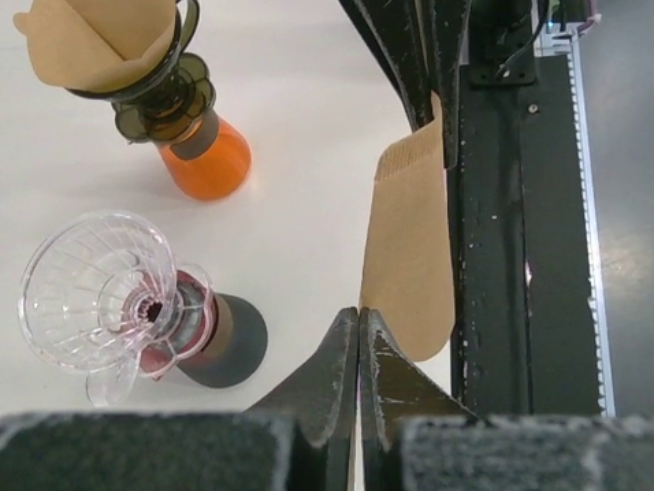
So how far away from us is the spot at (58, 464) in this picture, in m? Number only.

0.034

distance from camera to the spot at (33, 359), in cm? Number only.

57.0

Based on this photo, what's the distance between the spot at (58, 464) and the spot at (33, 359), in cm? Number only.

61.7

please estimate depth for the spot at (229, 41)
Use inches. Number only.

26.3

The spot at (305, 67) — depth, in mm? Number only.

631

